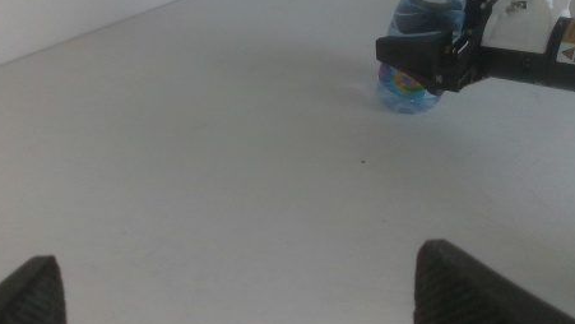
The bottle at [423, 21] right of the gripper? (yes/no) yes
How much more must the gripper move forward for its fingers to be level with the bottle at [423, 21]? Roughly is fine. Around 0.41 meters to go.
